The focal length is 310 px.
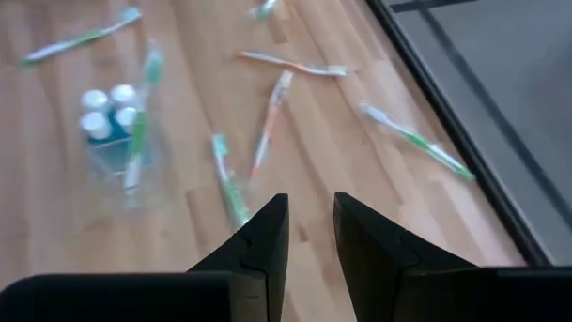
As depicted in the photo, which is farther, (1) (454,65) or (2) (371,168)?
(1) (454,65)

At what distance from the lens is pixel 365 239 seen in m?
0.081

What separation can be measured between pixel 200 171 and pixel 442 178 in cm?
34.7

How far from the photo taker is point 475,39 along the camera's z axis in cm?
181.6

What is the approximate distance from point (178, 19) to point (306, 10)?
0.224 m

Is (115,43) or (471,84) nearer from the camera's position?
(115,43)

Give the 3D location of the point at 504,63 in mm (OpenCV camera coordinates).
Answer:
(1286, -574, 1770)

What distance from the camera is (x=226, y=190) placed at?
15.83 inches

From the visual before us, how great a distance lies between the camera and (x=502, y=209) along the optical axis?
43.0 centimetres

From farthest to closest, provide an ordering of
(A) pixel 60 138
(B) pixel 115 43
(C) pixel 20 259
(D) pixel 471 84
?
1. (D) pixel 471 84
2. (B) pixel 115 43
3. (A) pixel 60 138
4. (C) pixel 20 259

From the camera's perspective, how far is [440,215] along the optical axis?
1.399 feet

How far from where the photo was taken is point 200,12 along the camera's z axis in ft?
1.706

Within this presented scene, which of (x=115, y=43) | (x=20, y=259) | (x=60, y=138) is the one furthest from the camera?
(x=115, y=43)

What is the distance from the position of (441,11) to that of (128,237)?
7.080ft

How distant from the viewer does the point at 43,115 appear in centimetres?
41.1

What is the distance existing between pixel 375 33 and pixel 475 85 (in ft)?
4.722

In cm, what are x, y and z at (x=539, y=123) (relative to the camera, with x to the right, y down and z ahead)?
(136.7, -20.2, 162.5)

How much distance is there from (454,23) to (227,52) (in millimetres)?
1880

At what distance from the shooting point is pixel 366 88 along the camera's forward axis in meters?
0.497

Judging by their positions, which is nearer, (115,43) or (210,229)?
(210,229)

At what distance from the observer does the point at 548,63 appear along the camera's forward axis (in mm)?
1817

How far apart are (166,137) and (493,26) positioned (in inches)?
87.41

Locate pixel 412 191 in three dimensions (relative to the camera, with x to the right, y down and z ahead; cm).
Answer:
(18.1, 4.3, 43.5)
